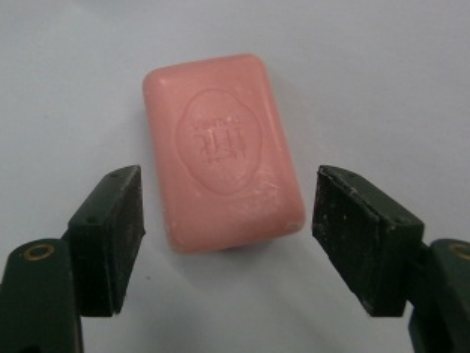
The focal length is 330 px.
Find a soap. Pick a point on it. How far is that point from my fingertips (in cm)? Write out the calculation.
Where the fingertips would meet: pixel (229, 191), depth ≈ 11.2 cm
Soap: pixel (228, 185), depth ≈ 11.8 cm
Forward = object depth - fingertip depth = 11.8 - 11.2 = 0.6 cm
Right of the fingertips ≈ 0.0 cm
Down from the fingertips ≈ -0.2 cm
Straight-line distance = √(forward² + right² + down²) = √(0.6² + 0.0² + (-0.2)²) = 0.6 cm
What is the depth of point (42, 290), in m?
0.056
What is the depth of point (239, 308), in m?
0.132
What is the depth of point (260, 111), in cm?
12.4
